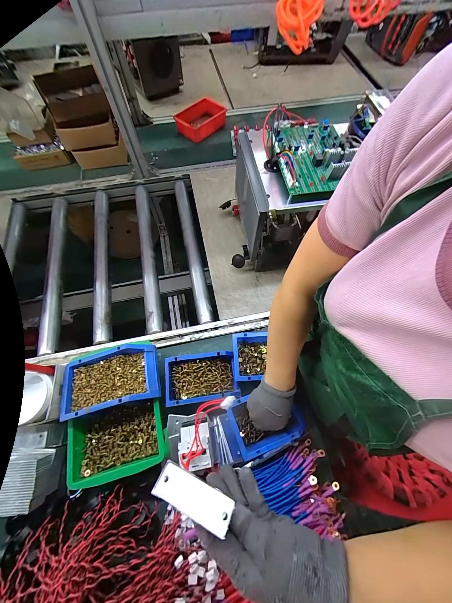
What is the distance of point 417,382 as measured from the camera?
6.85 inches

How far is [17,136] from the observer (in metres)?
0.748

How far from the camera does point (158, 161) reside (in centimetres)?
85.5

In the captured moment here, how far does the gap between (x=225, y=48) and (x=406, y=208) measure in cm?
154.4

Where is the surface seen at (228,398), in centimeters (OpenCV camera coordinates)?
(0.4, 14.8, 33.9)

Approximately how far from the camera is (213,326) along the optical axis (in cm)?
62.4

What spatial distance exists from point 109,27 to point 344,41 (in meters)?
1.291

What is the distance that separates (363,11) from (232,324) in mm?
877

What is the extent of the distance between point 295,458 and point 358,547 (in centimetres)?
24.3

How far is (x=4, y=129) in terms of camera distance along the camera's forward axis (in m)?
0.721

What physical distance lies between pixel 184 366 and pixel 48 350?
0.405 metres

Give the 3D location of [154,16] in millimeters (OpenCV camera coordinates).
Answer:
(-171, -681, 530)

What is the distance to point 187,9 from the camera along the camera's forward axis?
1.756 feet

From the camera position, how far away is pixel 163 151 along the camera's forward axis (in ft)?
2.896

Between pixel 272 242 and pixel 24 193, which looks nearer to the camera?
pixel 272 242

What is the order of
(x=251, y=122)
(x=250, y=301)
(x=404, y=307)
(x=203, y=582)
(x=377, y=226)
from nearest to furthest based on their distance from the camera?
(x=404, y=307) < (x=377, y=226) < (x=203, y=582) < (x=250, y=301) < (x=251, y=122)

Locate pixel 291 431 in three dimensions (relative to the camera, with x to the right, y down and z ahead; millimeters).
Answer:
(133, 265, 452)

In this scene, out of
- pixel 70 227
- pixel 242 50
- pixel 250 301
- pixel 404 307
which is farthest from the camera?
pixel 70 227

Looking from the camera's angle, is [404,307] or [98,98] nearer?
[404,307]

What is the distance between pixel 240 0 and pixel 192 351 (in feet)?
2.793

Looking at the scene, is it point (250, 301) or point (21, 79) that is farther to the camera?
point (21, 79)

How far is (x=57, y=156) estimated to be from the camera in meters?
0.807

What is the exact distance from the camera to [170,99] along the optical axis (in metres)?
1.001
